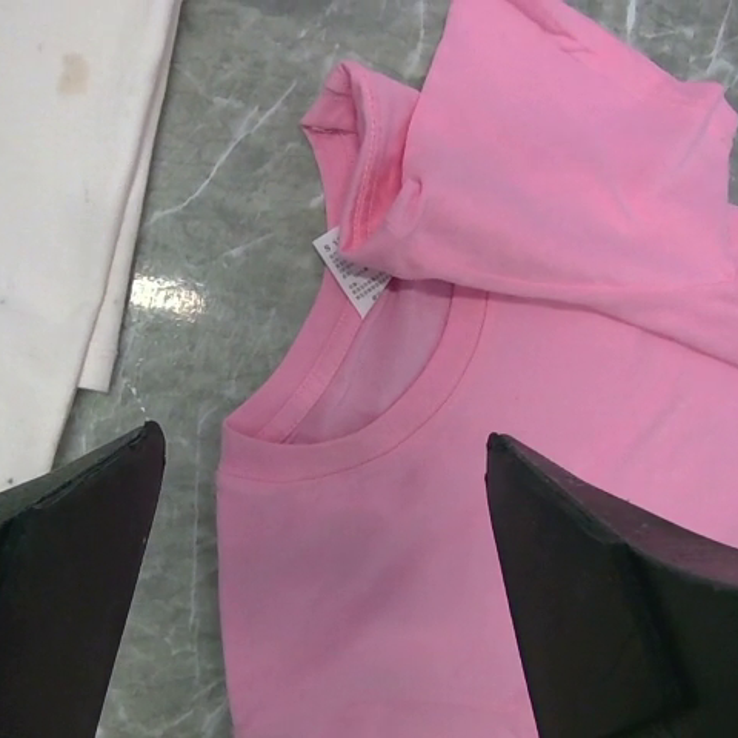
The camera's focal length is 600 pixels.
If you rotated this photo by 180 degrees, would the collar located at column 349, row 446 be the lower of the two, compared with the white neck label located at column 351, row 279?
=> No.
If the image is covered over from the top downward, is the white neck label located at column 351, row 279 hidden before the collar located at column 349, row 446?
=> Yes.
